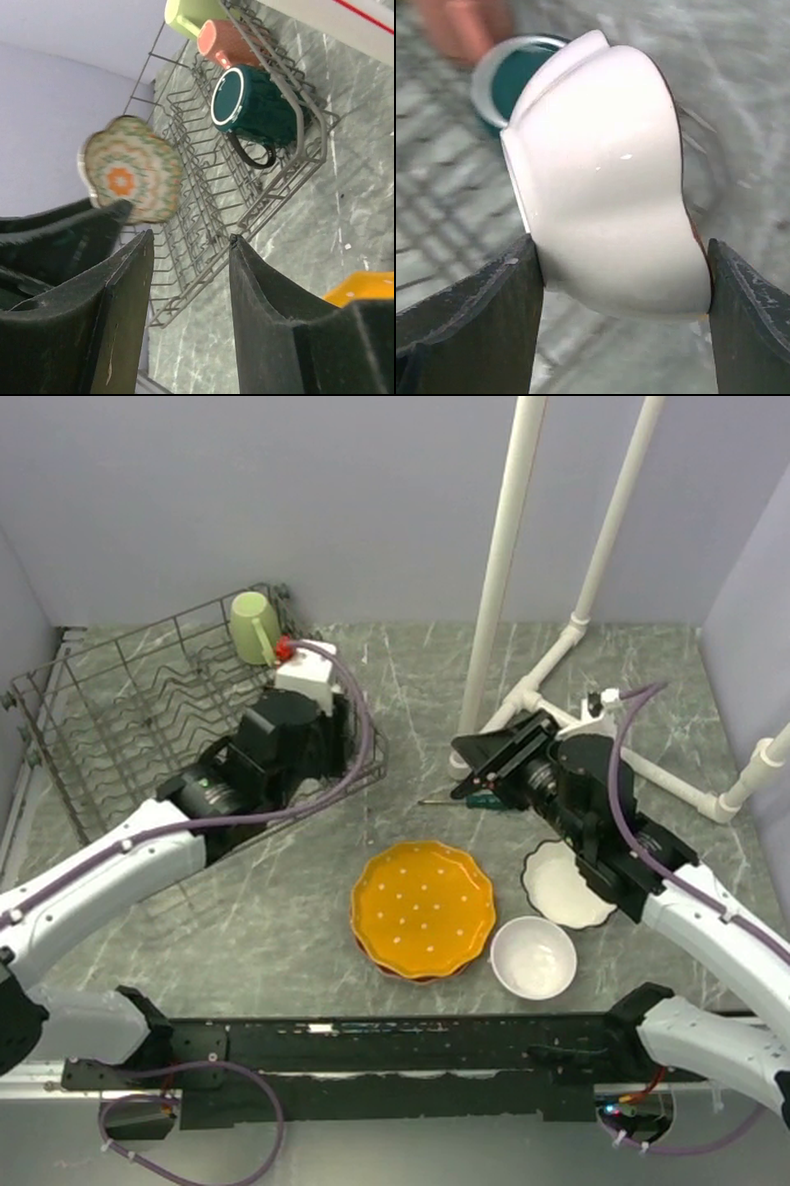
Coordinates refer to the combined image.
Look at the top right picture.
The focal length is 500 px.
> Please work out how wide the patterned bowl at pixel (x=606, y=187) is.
0.043 m
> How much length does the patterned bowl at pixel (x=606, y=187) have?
0.074 m
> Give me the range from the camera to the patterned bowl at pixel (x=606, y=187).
0.122 m
